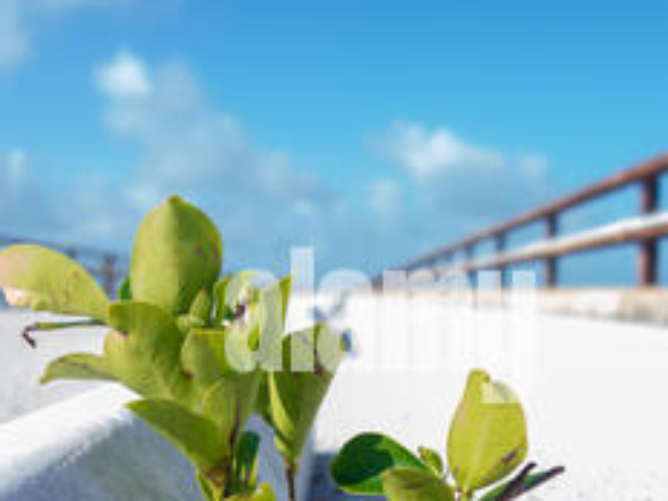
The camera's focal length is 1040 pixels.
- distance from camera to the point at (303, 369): 13.4 inches
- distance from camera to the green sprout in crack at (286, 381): 13.7 inches
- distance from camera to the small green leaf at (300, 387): 13.7 inches
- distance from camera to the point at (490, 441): 13.1 inches
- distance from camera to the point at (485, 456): 13.3 inches
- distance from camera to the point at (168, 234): 13.5 inches
